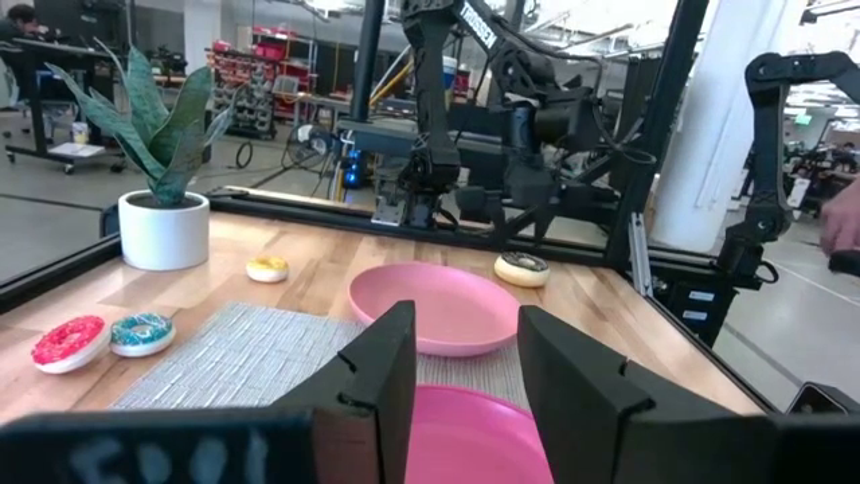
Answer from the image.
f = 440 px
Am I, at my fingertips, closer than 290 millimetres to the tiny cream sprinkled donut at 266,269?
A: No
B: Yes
A
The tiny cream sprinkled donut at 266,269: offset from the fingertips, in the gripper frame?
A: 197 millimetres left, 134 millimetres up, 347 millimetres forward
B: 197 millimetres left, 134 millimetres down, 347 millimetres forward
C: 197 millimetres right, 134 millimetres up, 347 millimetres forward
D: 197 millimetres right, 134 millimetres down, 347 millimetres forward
B
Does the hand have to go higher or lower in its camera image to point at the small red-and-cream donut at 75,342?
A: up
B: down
B
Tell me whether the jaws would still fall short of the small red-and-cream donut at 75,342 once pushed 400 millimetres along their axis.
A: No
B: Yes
A
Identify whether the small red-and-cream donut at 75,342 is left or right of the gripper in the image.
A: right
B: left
B
